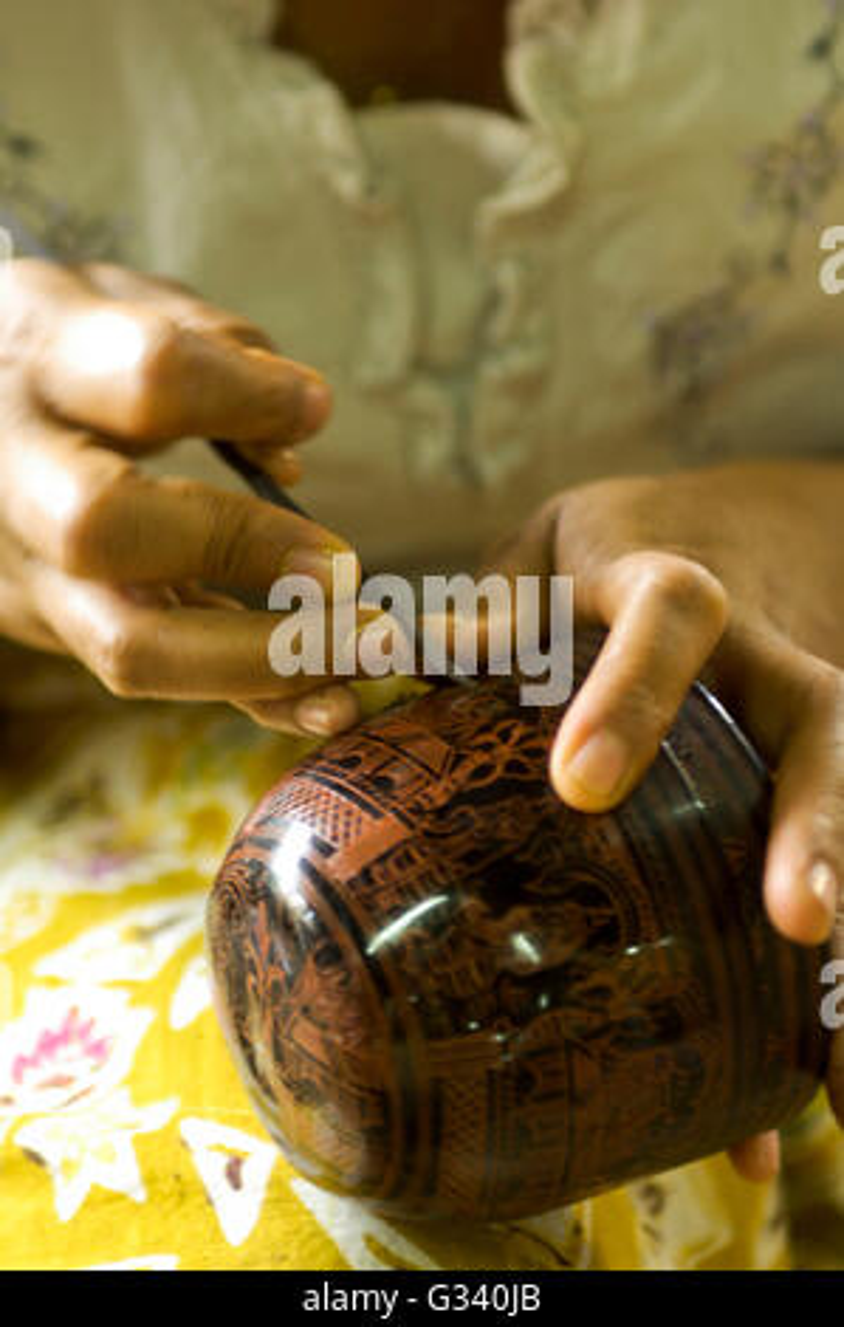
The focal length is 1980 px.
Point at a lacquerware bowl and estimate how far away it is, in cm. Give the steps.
Location: (509, 964)
Edge pixels: (210, 947), (814, 969)
Size in the image = √((814 − 210)² + (969 − 947)²) = 604 px
Actual size ≈ 10.0 cm
Distance from the camera = focal length × actual size ÷ size in the image = 1980 × 10.0 ÷ 604 = 32.8 cm
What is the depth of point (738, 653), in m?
0.384
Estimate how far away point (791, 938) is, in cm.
32.9
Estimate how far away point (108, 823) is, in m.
0.471
